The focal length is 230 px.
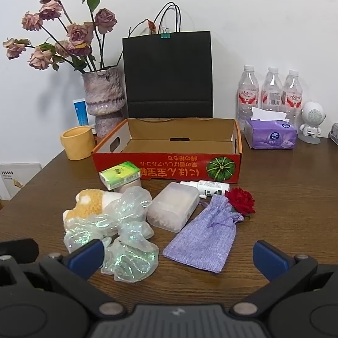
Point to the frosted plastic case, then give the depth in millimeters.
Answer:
(173, 205), 360 millimeters

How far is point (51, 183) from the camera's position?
546 mm

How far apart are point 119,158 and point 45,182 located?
0.802 ft

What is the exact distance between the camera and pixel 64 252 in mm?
341

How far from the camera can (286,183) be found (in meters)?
0.459

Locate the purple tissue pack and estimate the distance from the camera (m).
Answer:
[270, 135], 0.584 m

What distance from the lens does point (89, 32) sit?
1.686 feet

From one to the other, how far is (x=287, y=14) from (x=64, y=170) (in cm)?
82.7

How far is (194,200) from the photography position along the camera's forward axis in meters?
0.389

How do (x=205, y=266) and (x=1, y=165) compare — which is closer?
(x=205, y=266)

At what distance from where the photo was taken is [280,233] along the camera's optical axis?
339mm

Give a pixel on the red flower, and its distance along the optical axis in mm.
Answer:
(240,201), 377 mm

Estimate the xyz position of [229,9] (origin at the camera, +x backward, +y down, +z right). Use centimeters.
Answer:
(-56.6, -50.3, 18.0)

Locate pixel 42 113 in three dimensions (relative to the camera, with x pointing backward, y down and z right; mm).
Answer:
(-898, -258, -571)

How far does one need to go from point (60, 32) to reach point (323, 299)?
3.227 feet

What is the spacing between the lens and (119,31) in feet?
2.199

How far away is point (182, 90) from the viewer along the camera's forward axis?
0.619 m

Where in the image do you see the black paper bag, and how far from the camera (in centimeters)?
(167, 74), 60.6 centimeters

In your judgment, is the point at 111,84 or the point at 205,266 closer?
the point at 205,266

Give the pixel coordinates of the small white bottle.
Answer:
[209,186]

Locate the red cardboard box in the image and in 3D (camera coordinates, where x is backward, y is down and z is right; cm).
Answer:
[166,162], at (-47.7, -1.2, -0.4)

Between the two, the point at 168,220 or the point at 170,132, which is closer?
the point at 168,220

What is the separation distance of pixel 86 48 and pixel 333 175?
2.414 ft
